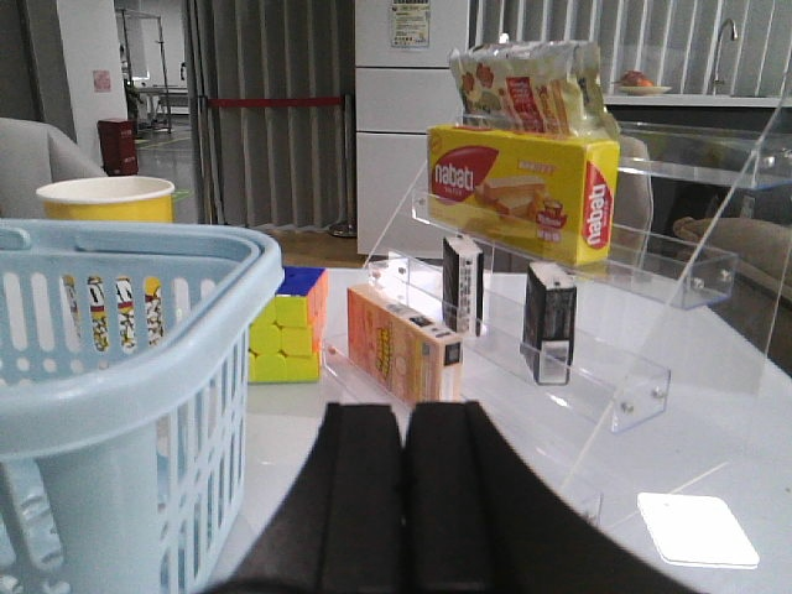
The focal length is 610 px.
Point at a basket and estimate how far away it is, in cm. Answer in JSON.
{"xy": [121, 426], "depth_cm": 20.9}
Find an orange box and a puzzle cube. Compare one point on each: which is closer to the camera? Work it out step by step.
Orange box: at (532, 192), depth ~ 48.4 cm
Puzzle cube: at (285, 352), depth ~ 57.6 cm
Comparison: 48.4 < 57.6
Closer to the camera: orange box
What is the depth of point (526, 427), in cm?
52.1
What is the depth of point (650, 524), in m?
0.411
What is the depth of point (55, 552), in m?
0.240
